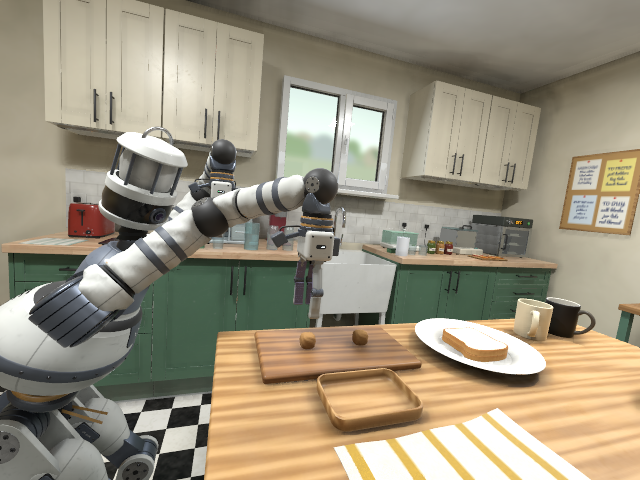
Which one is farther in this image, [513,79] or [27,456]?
[513,79]

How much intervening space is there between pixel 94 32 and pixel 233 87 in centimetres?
72.3

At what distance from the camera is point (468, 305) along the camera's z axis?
223.4 centimetres

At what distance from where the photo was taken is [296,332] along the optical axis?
66.3 cm

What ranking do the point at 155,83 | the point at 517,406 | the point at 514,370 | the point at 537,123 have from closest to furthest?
the point at 517,406 < the point at 514,370 < the point at 155,83 < the point at 537,123

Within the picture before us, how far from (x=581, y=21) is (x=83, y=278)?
2759 mm

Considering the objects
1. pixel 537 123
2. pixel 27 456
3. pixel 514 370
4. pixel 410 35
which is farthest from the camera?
pixel 537 123

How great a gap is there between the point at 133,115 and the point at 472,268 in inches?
96.87

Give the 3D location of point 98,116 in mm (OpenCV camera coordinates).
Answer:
(-1212, -676, 1575)

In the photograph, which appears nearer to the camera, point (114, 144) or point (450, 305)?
point (114, 144)

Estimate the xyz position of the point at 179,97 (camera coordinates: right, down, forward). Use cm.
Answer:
(-82.2, -83.3, 168.3)

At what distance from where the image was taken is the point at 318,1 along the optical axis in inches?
70.67

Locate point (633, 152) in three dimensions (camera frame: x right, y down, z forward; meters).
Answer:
(2.164, -0.604, 1.986)

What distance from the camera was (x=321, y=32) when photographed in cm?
211.3

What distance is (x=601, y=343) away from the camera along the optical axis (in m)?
0.804

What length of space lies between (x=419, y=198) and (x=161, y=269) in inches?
96.12

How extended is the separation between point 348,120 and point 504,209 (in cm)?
188.3

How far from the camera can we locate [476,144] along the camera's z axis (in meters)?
2.349

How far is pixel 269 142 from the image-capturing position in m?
2.177

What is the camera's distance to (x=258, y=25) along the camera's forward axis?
2.045 meters

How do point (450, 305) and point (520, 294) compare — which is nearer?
point (450, 305)

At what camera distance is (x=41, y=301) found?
46.8 cm

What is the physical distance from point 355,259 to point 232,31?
5.742ft
